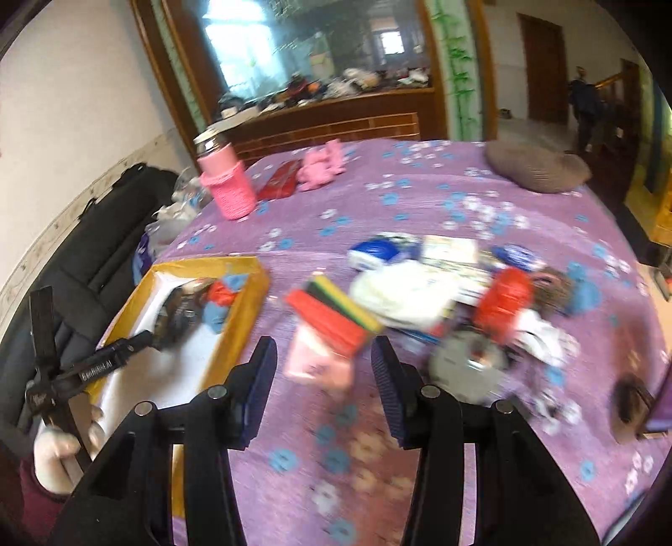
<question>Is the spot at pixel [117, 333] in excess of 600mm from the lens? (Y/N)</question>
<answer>N.</answer>
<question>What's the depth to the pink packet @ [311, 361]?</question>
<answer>Around 209mm.</answer>
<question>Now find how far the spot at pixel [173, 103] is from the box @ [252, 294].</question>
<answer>Around 1600mm.</answer>
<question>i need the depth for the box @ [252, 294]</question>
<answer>Around 287mm.</answer>
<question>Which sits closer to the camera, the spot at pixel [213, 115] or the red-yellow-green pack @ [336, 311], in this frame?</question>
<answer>The red-yellow-green pack @ [336, 311].</answer>
